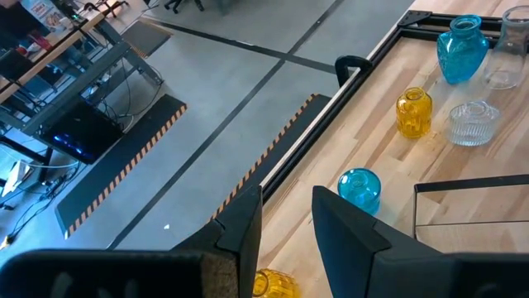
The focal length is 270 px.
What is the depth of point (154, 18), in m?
4.195
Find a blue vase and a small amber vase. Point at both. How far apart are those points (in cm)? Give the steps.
Blue vase: at (464, 42), depth ≈ 49.5 cm
Small amber vase: at (414, 102), depth ≈ 48.0 cm
Offset across the image ≈ 15.4 cm
Depth offset = 49.5 - 48.0 = 1.5 cm
Straight-line distance = √(offset across the image² + depth offset²) = √(15.4² + 1.5²) = 15.5 cm
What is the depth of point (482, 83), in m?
0.541
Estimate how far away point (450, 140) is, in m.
0.503
